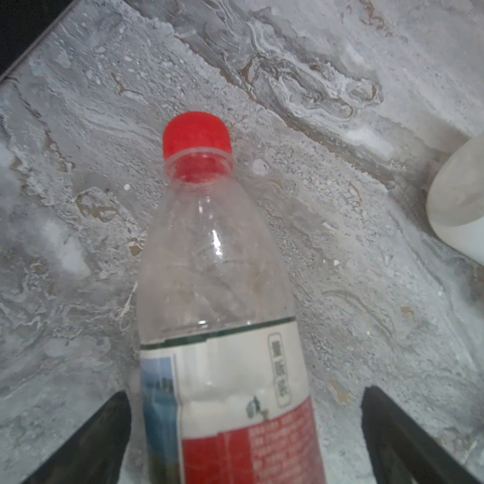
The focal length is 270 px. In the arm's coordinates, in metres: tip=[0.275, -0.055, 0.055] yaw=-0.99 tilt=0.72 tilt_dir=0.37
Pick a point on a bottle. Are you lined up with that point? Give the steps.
Bottle: pixel (228, 407)
Where the gripper would land if lowered vertically: (244, 406)
Error right in the image ≈ -0.007 m
Error up in the image ≈ 0.004 m
Image right, in the arm's axes = (cos(yaw), sin(yaw)) = (cos(-0.99), sin(-0.99)) = (0.549, -0.836)
Image up, in the arm's axes = (-sin(yaw), cos(yaw)) = (0.836, 0.549)
Move = error right · image right + error up · image up = -0.007 · (0.549, -0.836) + 0.004 · (0.836, 0.549) = (0.000, 0.008) m
New position = tip + move = (0.275, -0.055) + (0.000, 0.008) = (0.275, -0.047) m
Distance to move = √(0.000² + 0.008²) = 0.008 m
Lined up (within 0.02 m)? 0.008 < 0.02, so yes
